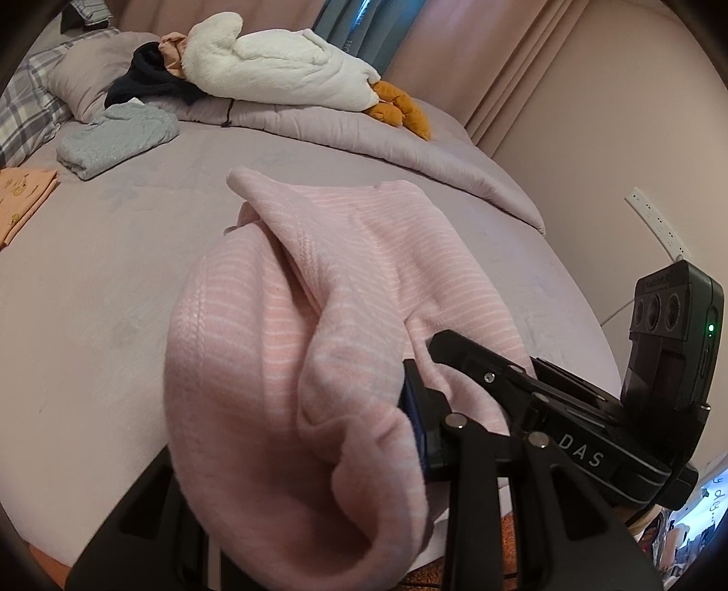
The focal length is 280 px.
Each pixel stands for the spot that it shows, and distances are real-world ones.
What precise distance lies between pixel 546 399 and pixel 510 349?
5.5 centimetres

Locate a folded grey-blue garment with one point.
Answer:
(118, 139)

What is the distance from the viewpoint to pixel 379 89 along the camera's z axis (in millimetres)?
656

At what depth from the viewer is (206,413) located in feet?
0.218

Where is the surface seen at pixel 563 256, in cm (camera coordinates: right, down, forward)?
(99.3, -20.8, 113.2)

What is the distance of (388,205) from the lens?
8.39 inches

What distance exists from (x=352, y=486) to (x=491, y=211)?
0.861 m

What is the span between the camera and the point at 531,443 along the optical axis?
0.219 ft

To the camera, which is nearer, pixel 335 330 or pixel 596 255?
pixel 335 330

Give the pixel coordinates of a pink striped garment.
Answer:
(296, 346)

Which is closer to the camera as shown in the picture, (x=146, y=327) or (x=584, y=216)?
(x=146, y=327)

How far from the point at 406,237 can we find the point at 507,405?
0.128 metres

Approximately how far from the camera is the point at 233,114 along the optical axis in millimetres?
475

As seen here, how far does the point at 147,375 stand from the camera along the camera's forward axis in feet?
0.567

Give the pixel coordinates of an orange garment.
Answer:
[25, 196]

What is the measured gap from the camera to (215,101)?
44.1 centimetres

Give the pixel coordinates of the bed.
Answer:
(114, 296)

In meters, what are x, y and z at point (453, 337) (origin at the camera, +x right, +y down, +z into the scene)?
(0.045, 0.020, 0.136)

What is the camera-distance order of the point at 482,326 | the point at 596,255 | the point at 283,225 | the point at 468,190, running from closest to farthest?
1. the point at 283,225
2. the point at 482,326
3. the point at 468,190
4. the point at 596,255

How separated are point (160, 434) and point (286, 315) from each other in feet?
0.542

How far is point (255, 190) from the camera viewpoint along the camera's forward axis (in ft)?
0.416
